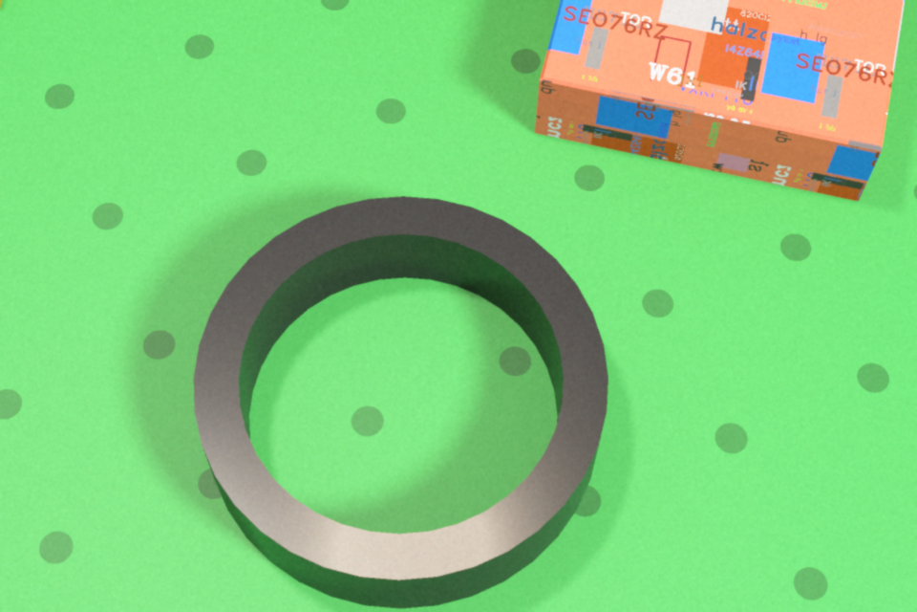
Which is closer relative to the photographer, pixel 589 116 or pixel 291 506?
pixel 291 506

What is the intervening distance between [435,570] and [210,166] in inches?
5.27

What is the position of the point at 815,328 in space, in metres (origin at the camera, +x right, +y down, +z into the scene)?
(0.090, 0.006, 0.427)

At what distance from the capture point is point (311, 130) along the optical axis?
0.450 m

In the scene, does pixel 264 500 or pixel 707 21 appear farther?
pixel 707 21

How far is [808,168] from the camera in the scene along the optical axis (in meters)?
0.433

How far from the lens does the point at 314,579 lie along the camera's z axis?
0.387 metres

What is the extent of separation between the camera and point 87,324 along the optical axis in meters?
0.425

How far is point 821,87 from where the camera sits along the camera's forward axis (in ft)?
1.396

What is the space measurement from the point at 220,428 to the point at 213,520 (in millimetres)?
28

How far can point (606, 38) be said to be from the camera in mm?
431

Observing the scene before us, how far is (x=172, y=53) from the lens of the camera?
46.1 centimetres

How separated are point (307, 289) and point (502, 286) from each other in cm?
4.9

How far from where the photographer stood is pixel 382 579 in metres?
0.373

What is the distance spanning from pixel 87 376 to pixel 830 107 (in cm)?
19.8

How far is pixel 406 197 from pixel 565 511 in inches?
3.42

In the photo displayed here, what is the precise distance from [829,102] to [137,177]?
0.180 metres

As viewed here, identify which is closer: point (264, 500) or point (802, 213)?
point (264, 500)

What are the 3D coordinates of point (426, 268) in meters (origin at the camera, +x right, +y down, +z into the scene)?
(-0.008, -0.010, 0.426)

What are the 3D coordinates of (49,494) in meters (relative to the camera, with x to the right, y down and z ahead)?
(-0.099, 0.046, 0.406)

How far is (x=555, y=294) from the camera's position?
1.323 feet
